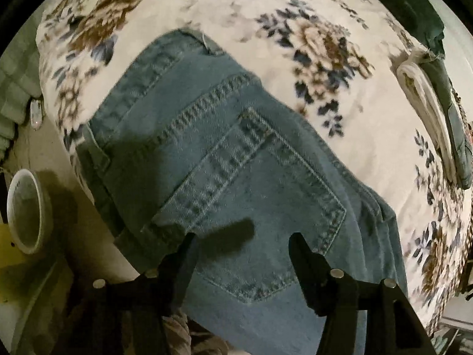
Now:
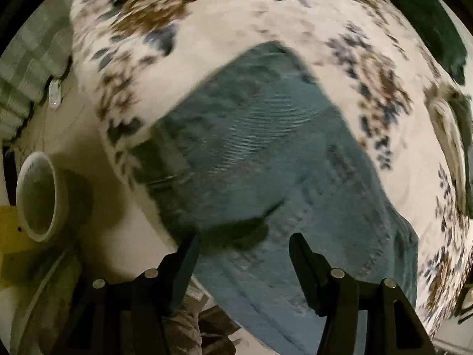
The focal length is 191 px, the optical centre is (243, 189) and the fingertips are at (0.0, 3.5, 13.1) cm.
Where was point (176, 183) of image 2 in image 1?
[99, 172]
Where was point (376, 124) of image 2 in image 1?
[318, 89]
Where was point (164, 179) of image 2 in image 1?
[92, 170]
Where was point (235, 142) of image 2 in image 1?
[140, 126]
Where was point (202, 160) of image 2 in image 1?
[116, 148]
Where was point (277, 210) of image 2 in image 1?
[183, 186]
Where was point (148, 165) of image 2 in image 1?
[83, 160]
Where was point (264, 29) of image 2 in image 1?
[189, 21]
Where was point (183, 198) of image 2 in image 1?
[106, 185]
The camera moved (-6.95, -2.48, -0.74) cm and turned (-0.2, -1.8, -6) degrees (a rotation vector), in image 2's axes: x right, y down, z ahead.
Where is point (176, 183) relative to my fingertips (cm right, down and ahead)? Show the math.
Same point in image 1: (99, 172)
Lens distortion: too large to triangulate
Estimated depth ≈ 15.3 cm
Right of the camera ≈ -5.6 cm
Down from the camera ≈ -0.5 cm
From the fingertips = (right, down, depth) - fingertips = (-5.6, -0.5, 15.3) - (0.0, 3.5, 13.1) = (-5.6, -4.0, 2.2) cm
Between the fingers? no
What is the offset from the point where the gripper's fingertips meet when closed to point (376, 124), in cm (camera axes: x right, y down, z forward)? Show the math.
Same point in image 1: (318, 89)
Lens distortion: too large to triangulate
Estimated depth ≈ 19.7 cm
Right of the camera ≈ 17.8 cm
Down from the camera ≈ -8.6 cm
From the fingertips = (right, down, depth) - fingertips = (17.8, -8.6, 19.7) - (0.0, 3.5, 13.1) = (17.8, -12.1, 6.6) cm
Between the fingers? no
